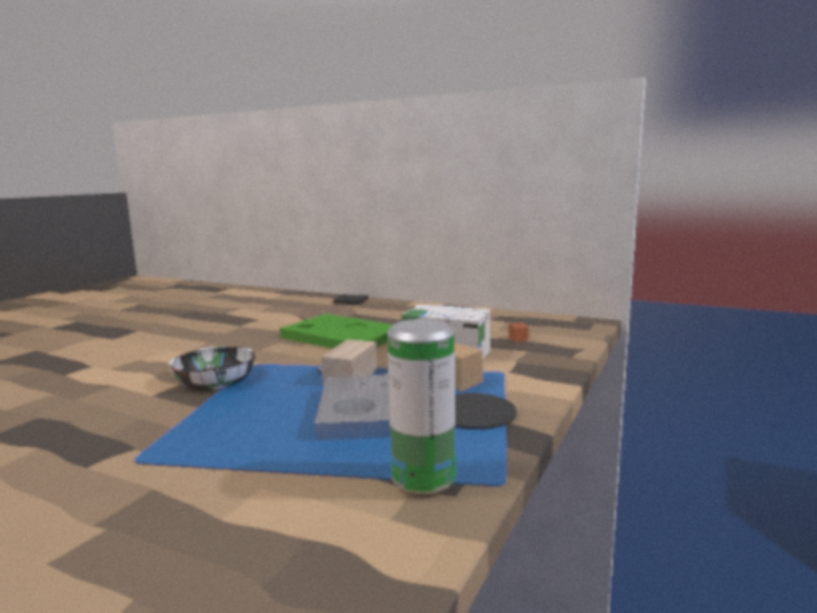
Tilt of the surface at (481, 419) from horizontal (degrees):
1
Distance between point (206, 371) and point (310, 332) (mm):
223
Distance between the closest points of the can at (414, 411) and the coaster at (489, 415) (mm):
78
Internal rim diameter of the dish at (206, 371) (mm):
96
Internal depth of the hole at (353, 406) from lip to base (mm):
9
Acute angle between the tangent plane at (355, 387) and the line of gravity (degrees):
90
